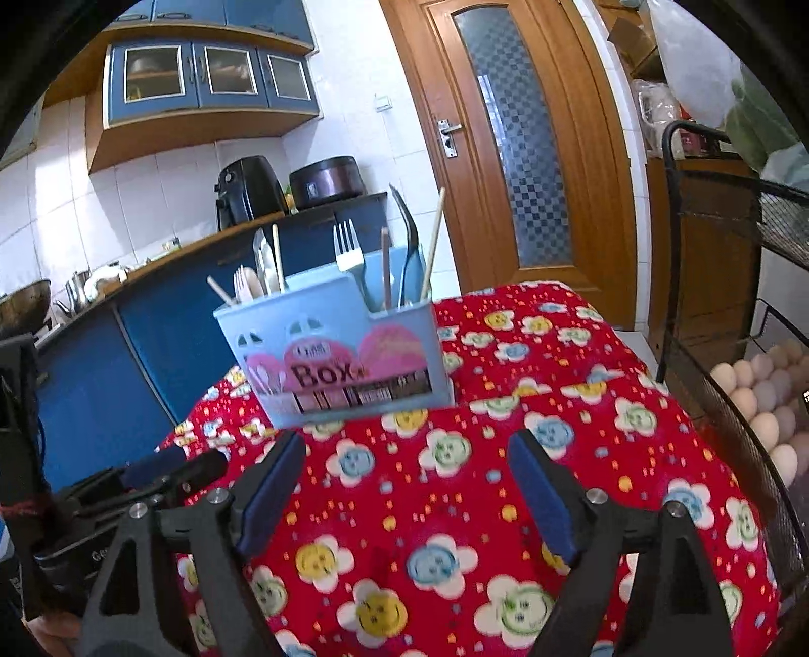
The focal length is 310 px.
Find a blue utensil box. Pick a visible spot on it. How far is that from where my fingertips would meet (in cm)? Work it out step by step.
Where the fingertips would meet: at (408, 436), depth ≈ 12.9 cm
Blue utensil box: at (318, 359), depth ≈ 24.1 cm
Ahead = object depth - fingertip depth = 24.1 - 12.9 = 11.2 cm
Right of the fingertips ≈ -7.0 cm
Down from the fingertips ≈ -3.0 cm
Straight-line distance = √(ahead² + right² + down²) = √(11.2² + (-7.0)² + (-3.0)²) = 13.5 cm
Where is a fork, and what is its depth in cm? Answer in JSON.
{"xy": [349, 256], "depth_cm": 26.4}
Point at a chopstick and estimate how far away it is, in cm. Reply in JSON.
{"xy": [425, 288], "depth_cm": 24.5}
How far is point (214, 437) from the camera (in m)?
0.314
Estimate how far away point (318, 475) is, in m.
0.223
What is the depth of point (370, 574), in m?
0.145
